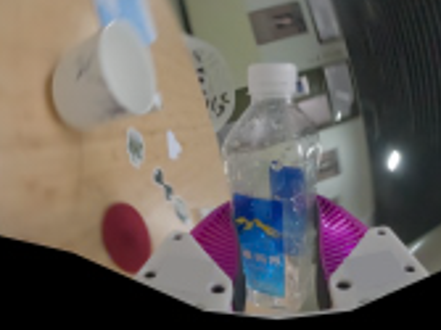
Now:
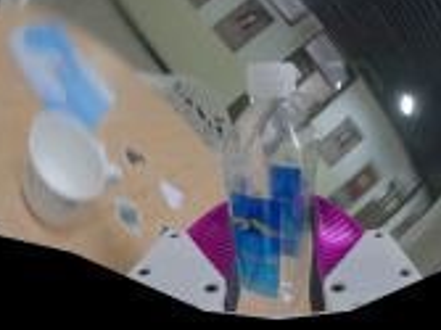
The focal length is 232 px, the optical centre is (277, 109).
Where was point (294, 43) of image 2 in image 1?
[315, 60]
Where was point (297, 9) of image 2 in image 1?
[331, 30]
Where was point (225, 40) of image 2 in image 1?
[254, 30]
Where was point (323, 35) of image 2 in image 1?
[345, 65]
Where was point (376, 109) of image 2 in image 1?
[363, 153]
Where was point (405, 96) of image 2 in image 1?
[395, 152]
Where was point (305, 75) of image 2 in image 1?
[312, 93]
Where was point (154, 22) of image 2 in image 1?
out of view
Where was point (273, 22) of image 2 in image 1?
[305, 32]
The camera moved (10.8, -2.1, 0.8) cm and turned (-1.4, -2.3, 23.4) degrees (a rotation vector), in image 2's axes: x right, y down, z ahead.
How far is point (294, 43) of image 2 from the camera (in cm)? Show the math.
In image 1: (315, 60)
Lens distortion: small
With the camera's turn undone = (315, 60) rotated by (1.4, 2.3, -23.4) degrees = (301, 41)
Shift in x = 301 − 294 = 7 px, too small to triangulate
Estimated depth ≈ 374.2 cm
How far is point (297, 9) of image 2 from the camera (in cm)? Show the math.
In image 1: (331, 30)
Lens distortion: too large to triangulate
Estimated depth ≈ 364.4 cm
